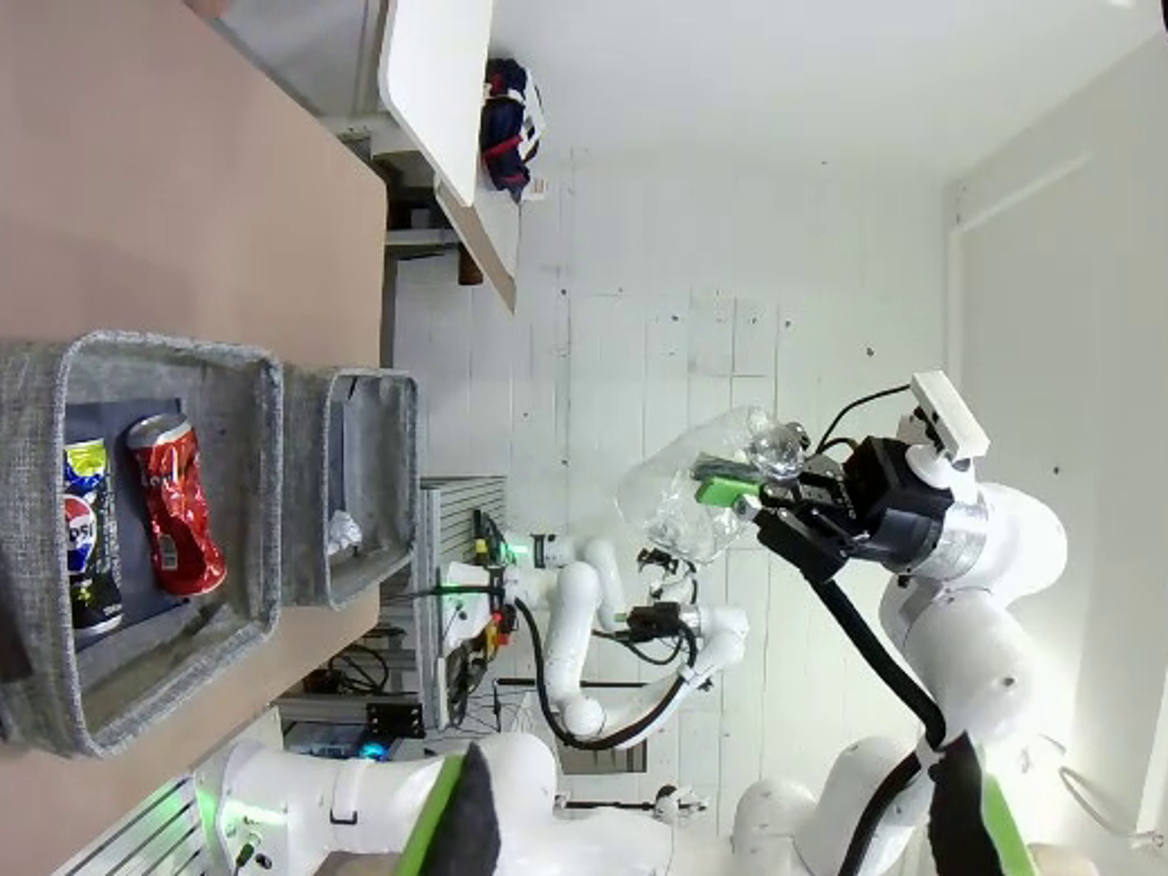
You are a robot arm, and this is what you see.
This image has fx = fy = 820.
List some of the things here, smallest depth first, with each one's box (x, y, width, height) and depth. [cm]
crushed Pepsi can: [63, 440, 61, 202], 37.5 cm
crushed red soda can: [126, 413, 101, 184], 50.9 cm
gray fabric bin: [281, 366, 137, 243], 91.0 cm
white table: [377, 0, 144, 310], 111.4 cm
dark blue bag: [481, 58, 63, 144], 215.8 cm

